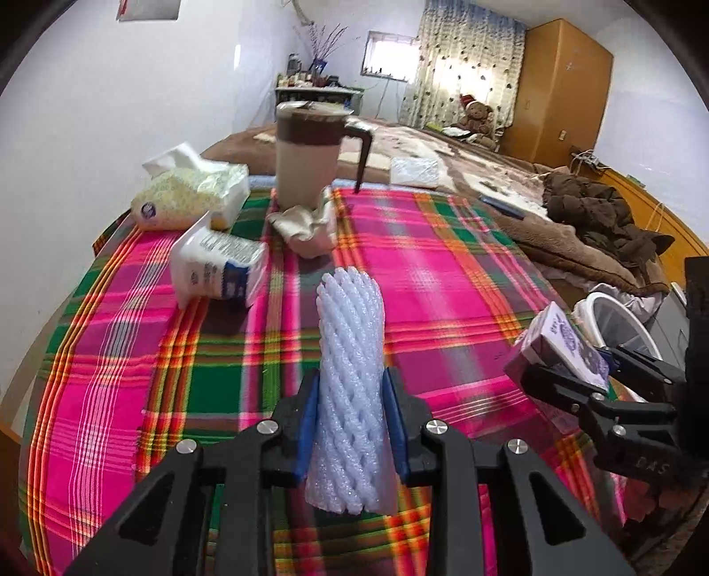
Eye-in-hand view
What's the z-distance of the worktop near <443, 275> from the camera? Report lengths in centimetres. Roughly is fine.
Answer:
27cm
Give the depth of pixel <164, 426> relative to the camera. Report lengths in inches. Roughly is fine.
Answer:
5in
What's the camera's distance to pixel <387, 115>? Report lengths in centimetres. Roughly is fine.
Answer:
208cm
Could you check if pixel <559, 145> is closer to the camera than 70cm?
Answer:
no
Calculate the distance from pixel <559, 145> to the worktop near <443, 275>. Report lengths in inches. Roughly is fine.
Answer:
83in
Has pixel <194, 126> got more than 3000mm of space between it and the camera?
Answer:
no
